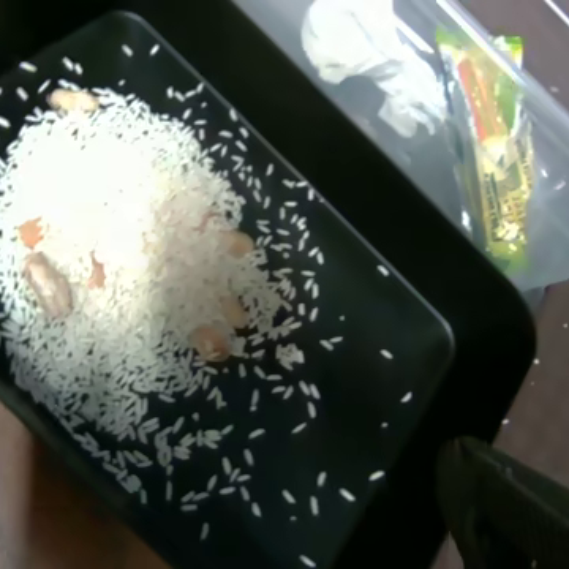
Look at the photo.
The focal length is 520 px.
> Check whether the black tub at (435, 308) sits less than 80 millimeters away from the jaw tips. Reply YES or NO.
NO
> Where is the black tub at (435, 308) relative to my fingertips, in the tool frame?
right by 116 millimeters, down by 55 millimeters and forward by 163 millimeters
